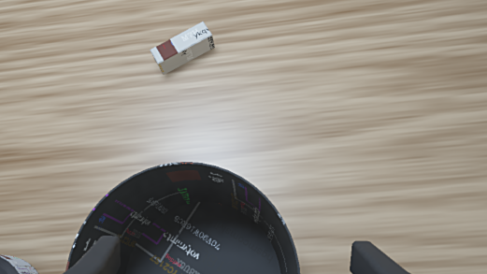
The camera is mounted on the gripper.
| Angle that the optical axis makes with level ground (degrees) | 68 degrees |
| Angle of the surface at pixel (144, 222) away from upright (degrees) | 8 degrees |
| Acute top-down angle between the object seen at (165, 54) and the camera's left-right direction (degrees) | 30 degrees |
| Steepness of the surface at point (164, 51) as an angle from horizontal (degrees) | 0 degrees |
